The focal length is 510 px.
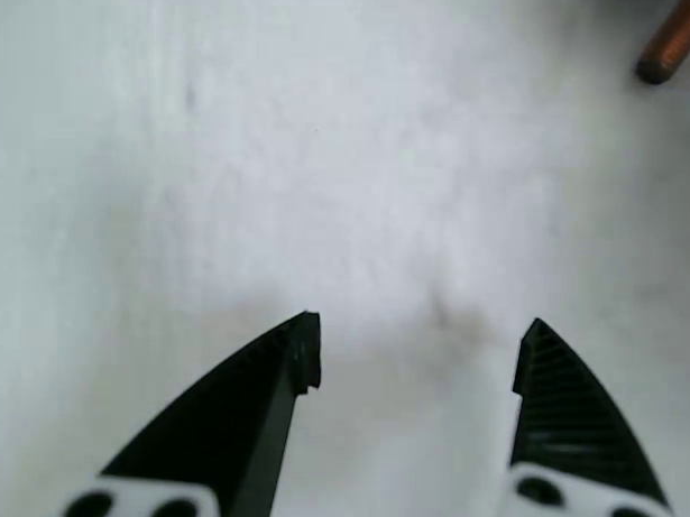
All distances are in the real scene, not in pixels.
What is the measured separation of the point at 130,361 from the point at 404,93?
12.1 cm

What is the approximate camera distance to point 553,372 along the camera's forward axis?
107 mm

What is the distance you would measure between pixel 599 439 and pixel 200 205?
0.428 ft

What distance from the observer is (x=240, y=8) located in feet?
0.59

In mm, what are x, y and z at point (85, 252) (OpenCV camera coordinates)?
(-88, -2, 173)

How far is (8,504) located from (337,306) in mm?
123

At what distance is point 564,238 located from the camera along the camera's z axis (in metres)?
0.14

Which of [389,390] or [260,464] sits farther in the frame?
[389,390]

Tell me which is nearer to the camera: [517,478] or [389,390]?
[517,478]

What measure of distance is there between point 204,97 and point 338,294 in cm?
8.5

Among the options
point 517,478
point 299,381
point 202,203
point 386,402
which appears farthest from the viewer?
point 202,203

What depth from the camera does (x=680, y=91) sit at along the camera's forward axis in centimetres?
14.3

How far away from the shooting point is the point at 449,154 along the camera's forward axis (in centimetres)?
15.3

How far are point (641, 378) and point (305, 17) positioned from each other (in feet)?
0.50

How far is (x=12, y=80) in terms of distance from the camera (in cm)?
19.6

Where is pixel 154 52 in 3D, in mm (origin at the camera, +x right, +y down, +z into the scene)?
(-69, -75, 184)

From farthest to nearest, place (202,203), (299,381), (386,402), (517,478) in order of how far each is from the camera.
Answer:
1. (202,203)
2. (386,402)
3. (299,381)
4. (517,478)

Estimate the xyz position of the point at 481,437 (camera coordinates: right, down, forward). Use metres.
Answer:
(0.036, 0.048, 0.136)

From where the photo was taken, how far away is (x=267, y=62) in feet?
0.57

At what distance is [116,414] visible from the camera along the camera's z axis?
0.16 m

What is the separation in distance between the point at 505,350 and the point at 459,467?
0.03 metres

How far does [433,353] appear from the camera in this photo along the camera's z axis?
0.467 feet

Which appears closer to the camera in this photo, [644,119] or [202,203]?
[644,119]
